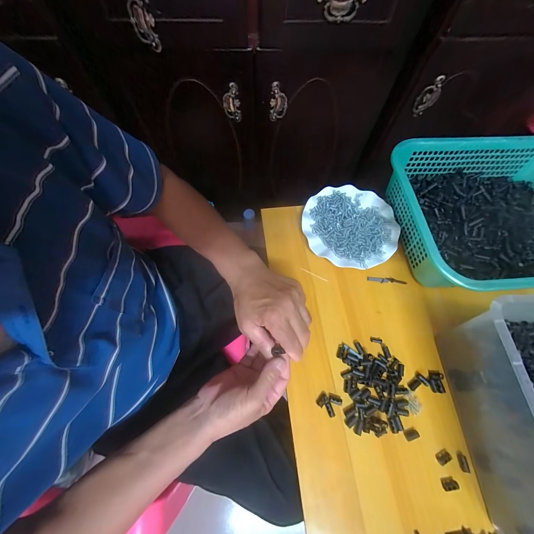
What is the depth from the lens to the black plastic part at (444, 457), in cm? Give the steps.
Opposite edges: (438, 451), (447, 463)
Physical size parallel to the image plane ~ 2.1 cm
Size in pixels = sqrt((447 - 438)**2 + (463 - 451)**2) = 15 px
Focal length ~ 230 px
Depth = focal length * physical size / size in pixels = 230 * 2.1 / 15 = 32.2 cm
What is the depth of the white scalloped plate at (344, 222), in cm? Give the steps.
Opposite edges: (301, 227), (400, 227)
Physical size parallel to the image plane ~ 19.4 cm
Size in pixels = 400 - 301 = 99 px
Depth = focal length * physical size / size in pixels = 230 * 19.4 / 99 = 45.1 cm
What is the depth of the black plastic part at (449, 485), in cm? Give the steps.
Opposite edges: (441, 484), (459, 484)
Physical size parallel to the image plane ~ 2.4 cm
Size in pixels = 459 - 441 = 18 px
Depth = focal length * physical size / size in pixels = 230 * 2.4 / 18 = 30.7 cm
